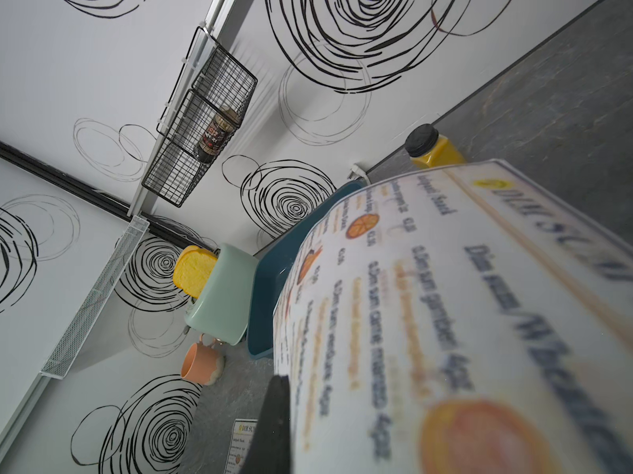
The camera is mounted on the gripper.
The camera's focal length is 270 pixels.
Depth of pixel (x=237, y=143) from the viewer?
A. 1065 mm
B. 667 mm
B. 667 mm

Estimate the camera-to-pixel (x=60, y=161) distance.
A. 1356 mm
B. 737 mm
B. 737 mm

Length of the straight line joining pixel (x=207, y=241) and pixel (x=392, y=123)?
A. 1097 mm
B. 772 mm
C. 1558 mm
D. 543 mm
B. 772 mm

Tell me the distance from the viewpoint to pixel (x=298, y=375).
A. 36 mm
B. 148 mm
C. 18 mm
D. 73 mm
D. 73 mm

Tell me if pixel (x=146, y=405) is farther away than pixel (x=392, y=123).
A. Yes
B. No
A. Yes

